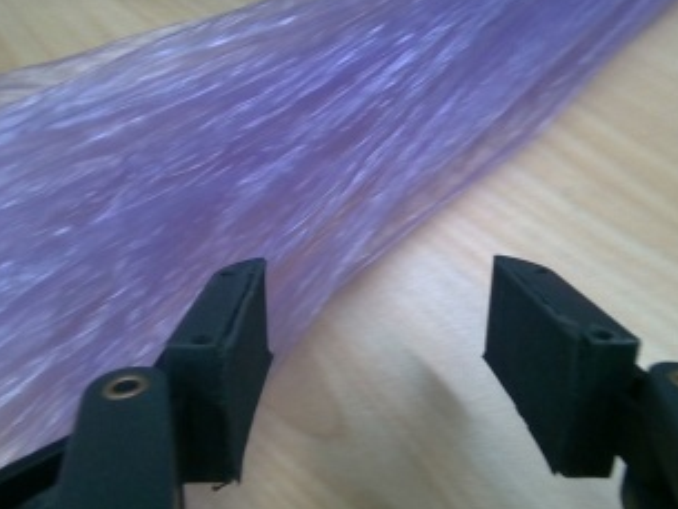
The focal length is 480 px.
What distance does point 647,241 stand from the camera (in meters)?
0.146

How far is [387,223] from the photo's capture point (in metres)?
0.145

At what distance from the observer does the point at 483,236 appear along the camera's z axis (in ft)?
0.473

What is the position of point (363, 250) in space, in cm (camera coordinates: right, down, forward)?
(0.7, -0.1, 14.0)

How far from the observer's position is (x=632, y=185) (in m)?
0.156

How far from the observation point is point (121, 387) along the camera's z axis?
64mm

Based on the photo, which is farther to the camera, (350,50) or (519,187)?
(350,50)

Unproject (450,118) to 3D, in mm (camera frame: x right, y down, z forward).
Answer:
(38, -47, 167)

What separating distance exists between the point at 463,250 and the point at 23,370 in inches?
4.74

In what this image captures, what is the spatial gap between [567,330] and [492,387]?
0.056 metres

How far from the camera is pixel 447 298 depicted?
134 mm

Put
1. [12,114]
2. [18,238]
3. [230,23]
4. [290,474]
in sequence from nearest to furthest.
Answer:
[290,474] < [18,238] < [12,114] < [230,23]

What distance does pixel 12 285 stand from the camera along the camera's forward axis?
0.128 m

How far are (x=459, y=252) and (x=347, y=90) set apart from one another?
72mm

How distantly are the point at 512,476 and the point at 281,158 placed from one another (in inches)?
4.28

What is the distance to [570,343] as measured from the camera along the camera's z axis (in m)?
0.070

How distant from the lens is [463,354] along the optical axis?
126mm

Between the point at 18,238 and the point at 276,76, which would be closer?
the point at 18,238

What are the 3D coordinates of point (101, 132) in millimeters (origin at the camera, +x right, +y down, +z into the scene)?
(-78, -40, 158)

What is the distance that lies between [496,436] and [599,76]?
0.142m

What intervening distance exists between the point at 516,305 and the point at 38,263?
0.402 ft

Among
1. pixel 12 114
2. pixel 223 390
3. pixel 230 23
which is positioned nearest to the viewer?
pixel 223 390

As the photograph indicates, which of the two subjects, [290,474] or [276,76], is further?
[276,76]
